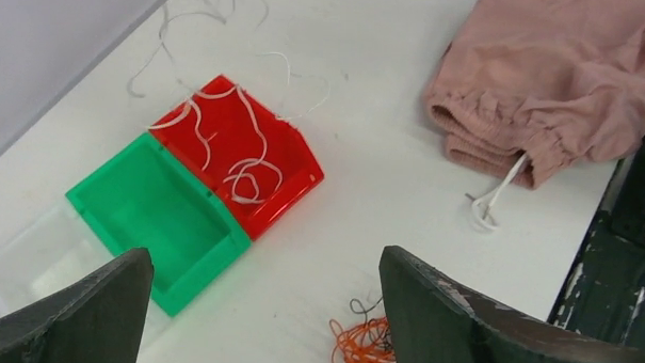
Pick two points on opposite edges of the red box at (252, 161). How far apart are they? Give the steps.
Physical size ≈ 17.9 cm
Opposite edges: (192, 98), (293, 204)
Apparent size = sqrt((293 - 192)^2 + (204 - 98)^2) = 146 px
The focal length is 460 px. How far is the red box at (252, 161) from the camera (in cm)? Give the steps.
Distance = focal length * physical size / apparent size = 460 * 17.9 / 146 = 56.4 cm
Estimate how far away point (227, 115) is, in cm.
58.2
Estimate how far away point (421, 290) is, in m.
0.107
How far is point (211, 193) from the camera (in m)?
0.503
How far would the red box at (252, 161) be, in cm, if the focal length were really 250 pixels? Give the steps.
Distance = focal length * physical size / apparent size = 250 * 17.9 / 146 = 30.7 cm
